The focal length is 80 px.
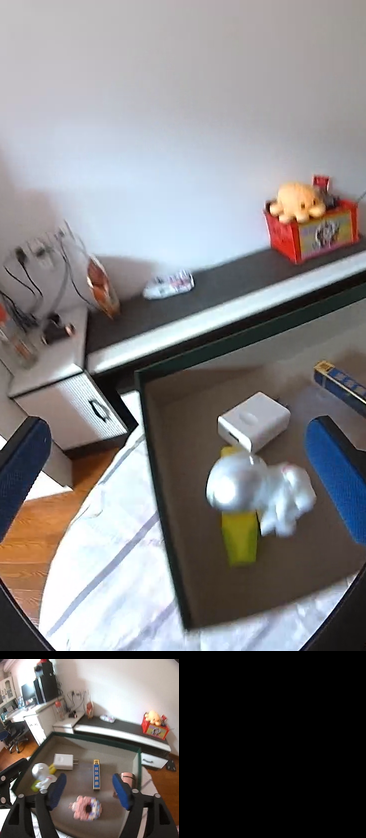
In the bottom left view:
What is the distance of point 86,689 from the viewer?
35.08 inches

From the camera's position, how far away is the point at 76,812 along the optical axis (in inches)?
5.17

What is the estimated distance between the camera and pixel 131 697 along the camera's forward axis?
784 millimetres

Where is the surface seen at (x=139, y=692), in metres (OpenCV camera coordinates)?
(0.575, -0.658, 0.686)

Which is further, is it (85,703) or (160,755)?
(85,703)

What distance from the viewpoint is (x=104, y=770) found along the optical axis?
8.70 inches

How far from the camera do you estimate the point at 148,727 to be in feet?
2.49

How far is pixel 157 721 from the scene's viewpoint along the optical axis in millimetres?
667

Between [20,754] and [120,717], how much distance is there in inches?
73.97

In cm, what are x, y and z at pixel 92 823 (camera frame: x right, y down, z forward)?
(0.6, 16.1, 12.8)

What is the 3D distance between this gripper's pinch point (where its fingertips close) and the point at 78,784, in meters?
0.09

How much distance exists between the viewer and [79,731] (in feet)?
3.07

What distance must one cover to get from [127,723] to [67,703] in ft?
2.88

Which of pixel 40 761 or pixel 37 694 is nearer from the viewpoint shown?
pixel 40 761

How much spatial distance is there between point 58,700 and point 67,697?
0.493ft

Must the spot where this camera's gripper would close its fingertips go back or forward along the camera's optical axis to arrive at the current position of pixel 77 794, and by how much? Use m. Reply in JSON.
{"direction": "forward", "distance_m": 0.053}

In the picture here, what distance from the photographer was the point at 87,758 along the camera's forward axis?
250 millimetres

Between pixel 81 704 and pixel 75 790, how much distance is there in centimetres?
112.8

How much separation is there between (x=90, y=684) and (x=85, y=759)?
100.8cm

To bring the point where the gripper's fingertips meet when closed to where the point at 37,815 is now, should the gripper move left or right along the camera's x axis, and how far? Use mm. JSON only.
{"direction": "left", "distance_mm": 39}

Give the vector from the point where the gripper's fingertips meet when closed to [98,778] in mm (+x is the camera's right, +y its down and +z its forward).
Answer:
(21, 26, 58)

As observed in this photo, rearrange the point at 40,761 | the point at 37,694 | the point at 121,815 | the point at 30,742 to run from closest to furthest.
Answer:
the point at 121,815 < the point at 40,761 < the point at 37,694 < the point at 30,742

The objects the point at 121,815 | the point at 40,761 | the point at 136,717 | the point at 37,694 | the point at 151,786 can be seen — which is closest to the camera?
the point at 121,815

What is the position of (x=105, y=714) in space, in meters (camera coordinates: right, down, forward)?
(0.211, -0.464, 1.076)

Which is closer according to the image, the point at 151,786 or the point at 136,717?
the point at 151,786

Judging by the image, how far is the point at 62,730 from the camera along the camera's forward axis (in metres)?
1.00

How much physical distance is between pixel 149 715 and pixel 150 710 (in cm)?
16.2
